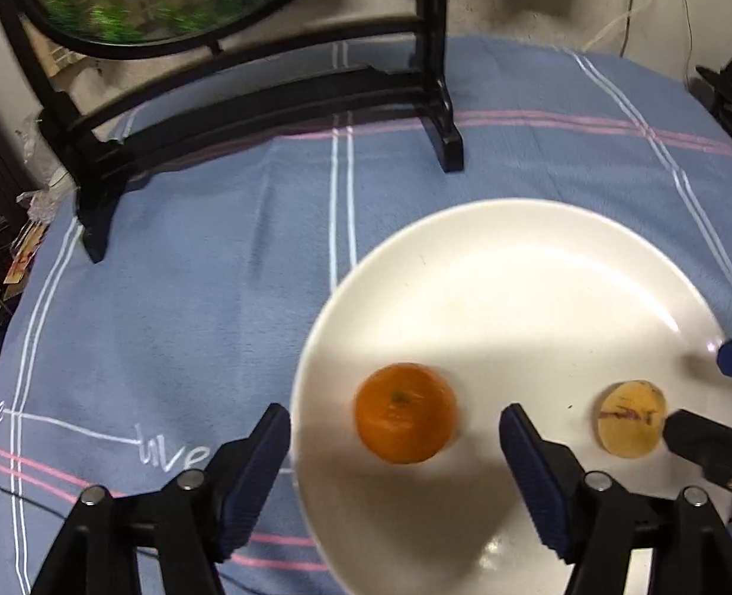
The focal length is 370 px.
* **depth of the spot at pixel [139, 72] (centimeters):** 73.5
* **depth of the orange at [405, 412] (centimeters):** 14.1
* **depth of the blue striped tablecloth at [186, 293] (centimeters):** 23.5
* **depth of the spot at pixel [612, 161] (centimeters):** 24.9
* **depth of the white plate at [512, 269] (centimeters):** 20.4
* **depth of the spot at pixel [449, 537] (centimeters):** 14.3
